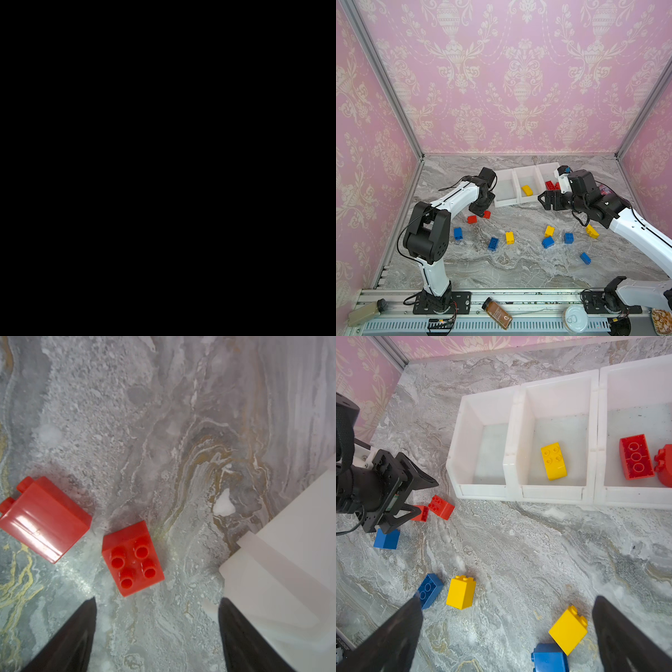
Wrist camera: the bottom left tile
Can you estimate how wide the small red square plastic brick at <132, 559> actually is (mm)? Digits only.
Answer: 31
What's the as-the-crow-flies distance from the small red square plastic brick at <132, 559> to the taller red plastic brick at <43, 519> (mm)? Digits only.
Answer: 57
